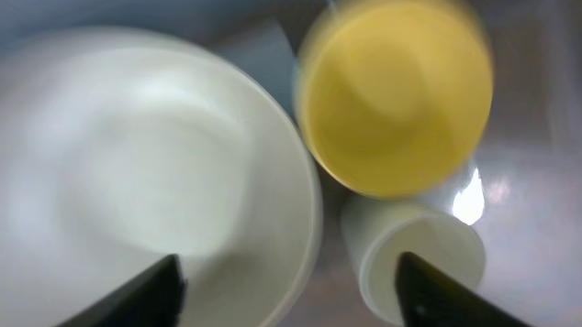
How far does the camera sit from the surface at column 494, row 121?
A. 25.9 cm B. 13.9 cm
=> A
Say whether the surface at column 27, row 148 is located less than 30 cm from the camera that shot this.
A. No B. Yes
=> B
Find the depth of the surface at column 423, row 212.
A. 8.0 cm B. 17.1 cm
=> B
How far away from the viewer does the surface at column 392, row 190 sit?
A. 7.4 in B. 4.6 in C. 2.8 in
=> A
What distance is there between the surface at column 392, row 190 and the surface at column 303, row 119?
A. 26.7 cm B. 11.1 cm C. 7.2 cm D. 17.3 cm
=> C
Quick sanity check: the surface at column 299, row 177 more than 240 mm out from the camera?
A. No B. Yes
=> A
